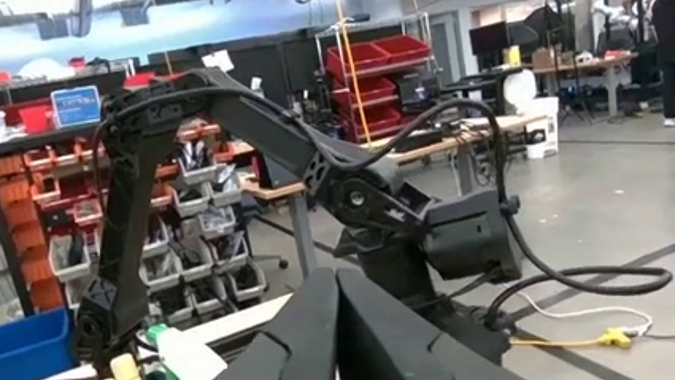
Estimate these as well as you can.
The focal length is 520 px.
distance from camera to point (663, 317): 223 centimeters
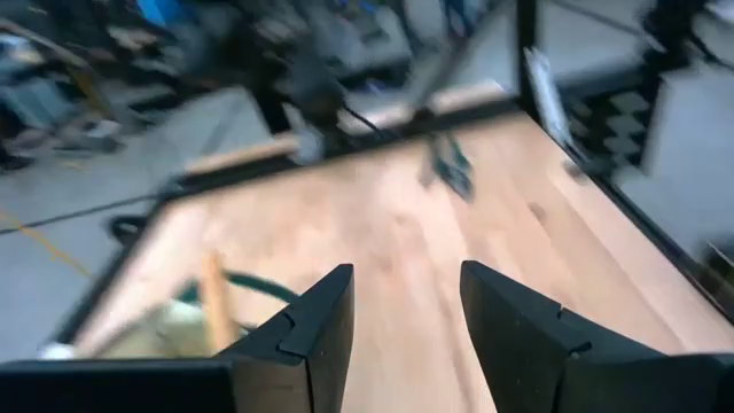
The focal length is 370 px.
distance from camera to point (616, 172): 49 centimeters
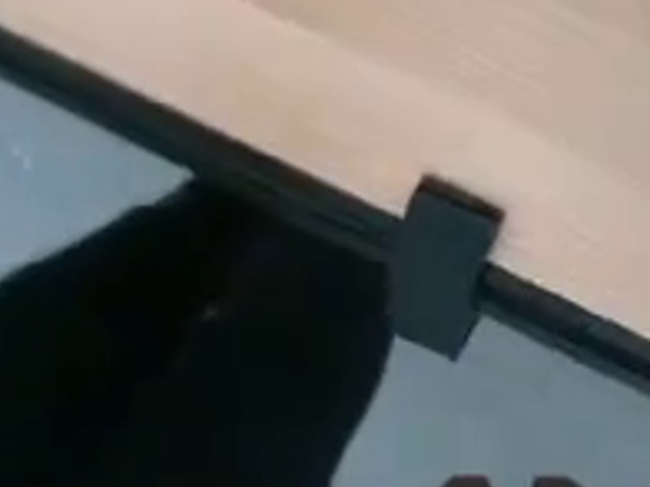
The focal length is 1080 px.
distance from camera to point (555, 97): 27 centimeters
